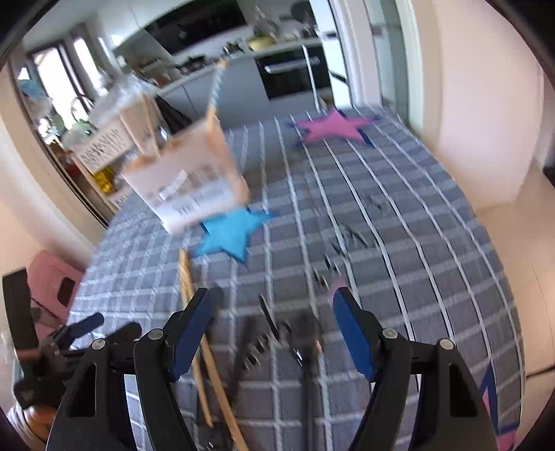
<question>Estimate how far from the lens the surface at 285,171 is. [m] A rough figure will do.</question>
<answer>approximately 0.35 m</answer>
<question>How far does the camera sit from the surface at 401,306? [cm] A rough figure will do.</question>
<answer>approximately 17 cm</answer>
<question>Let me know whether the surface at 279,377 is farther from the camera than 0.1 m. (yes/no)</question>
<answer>yes</answer>
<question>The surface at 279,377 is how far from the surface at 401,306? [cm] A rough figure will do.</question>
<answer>approximately 13 cm</answer>
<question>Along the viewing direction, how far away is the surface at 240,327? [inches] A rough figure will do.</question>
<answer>approximately 8 in</answer>
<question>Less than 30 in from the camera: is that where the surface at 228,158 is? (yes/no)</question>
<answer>yes</answer>
